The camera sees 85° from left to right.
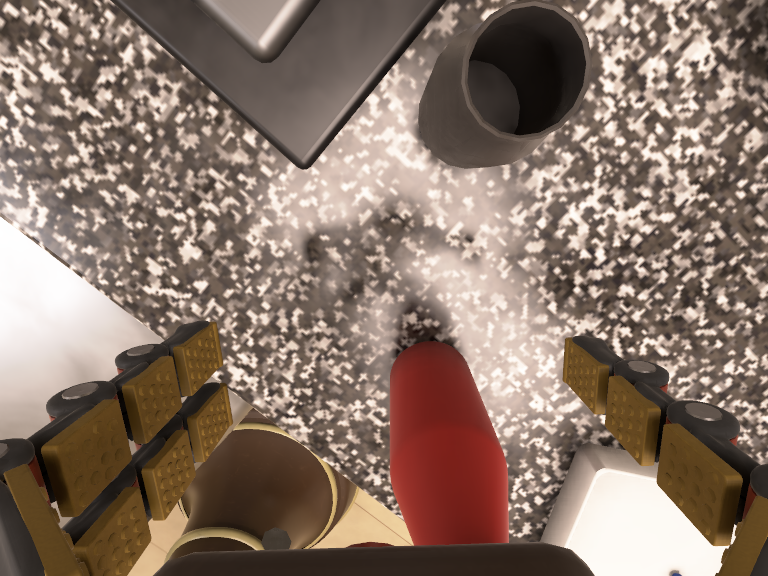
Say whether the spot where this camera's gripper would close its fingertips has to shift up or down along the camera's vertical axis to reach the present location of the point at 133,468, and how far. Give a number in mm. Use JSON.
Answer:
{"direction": "down", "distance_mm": 21}

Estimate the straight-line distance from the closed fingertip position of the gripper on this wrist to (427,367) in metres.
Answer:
0.079

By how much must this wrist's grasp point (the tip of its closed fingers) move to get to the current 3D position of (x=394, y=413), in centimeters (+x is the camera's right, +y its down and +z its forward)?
(0.2, 3.6, 5.6)

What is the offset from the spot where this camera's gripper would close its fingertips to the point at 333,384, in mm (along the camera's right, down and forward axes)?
(-38, 36, 124)

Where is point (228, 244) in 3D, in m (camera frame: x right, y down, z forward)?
(-0.098, -0.027, 0.265)

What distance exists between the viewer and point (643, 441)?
0.374 ft

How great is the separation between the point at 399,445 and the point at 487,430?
4.1 cm

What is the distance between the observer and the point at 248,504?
93.6 cm

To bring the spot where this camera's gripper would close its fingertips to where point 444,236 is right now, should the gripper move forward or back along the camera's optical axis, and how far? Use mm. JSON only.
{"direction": "forward", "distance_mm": 96}

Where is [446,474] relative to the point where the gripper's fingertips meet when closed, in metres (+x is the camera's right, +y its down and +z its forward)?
(0.021, 0.042, -0.002)

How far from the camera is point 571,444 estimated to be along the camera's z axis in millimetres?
300

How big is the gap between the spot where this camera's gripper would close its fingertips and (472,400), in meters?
0.067

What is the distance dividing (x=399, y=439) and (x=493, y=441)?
0.042 meters

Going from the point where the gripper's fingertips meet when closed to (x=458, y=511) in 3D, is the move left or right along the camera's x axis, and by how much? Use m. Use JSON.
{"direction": "right", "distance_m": 0.023}

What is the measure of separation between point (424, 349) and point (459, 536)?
13.0cm

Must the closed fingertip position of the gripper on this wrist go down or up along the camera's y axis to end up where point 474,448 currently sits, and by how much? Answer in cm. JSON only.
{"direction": "down", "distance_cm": 3.7}

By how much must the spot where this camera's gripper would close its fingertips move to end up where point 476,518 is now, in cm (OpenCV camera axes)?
(2.9, 5.1, -1.8)

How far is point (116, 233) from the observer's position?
0.265 metres

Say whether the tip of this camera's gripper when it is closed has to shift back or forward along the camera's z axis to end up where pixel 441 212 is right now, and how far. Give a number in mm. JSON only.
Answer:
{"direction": "forward", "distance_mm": 92}

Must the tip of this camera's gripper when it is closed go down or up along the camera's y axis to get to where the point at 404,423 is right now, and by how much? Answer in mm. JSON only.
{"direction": "down", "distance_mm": 34}
